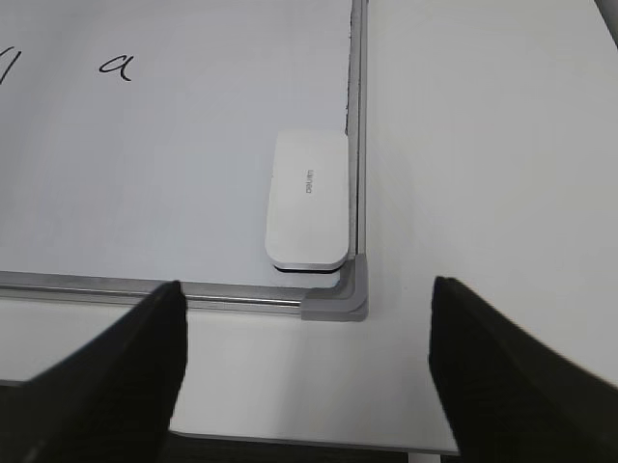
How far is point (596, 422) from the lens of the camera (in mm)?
63

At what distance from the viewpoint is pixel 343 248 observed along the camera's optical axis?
0.338 metres

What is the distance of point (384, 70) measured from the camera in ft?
1.620

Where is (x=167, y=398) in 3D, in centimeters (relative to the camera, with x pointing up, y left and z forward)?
(-4.1, 3.2, 10.6)

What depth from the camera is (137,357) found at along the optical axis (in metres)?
0.090

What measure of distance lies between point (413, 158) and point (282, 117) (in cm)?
13.1

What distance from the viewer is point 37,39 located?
0.538 meters

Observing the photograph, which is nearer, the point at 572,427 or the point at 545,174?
the point at 572,427

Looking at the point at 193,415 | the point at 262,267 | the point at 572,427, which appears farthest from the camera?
the point at 262,267

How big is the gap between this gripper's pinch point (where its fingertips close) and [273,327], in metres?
0.228

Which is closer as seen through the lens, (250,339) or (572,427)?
(572,427)

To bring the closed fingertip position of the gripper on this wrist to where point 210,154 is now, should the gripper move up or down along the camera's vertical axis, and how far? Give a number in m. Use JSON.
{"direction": "up", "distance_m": 0.079}

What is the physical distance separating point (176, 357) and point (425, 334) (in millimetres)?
255

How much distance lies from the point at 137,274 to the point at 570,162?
37.4cm

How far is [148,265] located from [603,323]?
0.334m

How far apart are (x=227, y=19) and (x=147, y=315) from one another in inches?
20.34

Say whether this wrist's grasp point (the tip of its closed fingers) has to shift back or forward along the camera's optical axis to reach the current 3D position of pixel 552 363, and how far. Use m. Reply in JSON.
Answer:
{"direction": "back", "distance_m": 0.041}

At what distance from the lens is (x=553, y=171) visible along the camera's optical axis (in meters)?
0.412

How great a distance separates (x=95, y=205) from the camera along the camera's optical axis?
0.401 metres

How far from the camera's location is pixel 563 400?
0.069 meters

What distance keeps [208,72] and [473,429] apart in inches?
18.35

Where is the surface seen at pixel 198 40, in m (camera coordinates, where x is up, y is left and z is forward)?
(0.193, 0.125, 0.528)

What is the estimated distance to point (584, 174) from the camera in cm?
41.0

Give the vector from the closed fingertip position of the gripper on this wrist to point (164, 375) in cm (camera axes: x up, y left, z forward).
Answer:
(-1.0, 3.1, -1.8)

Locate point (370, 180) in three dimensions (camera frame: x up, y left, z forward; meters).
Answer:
(0.029, -0.052, 0.413)

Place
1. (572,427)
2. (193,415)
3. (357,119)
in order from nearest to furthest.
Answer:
(572,427) < (193,415) < (357,119)
